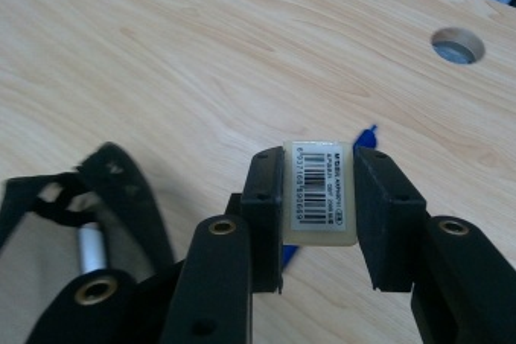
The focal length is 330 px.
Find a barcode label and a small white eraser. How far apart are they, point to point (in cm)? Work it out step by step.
Barcode label: at (318, 162), depth ≈ 11.0 cm
Small white eraser: at (318, 203), depth ≈ 10.3 cm
Gap in the image plane ≈ 1.3 cm
Depth gap = 11.0 - 10.3 = 0.7 cm
Distance = √(gap in the image plane² + depth gap²) = √(1.3² + 0.7²) = 1.5 cm
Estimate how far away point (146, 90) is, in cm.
28.6
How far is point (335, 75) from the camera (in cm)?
29.3
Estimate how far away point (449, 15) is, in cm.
33.2
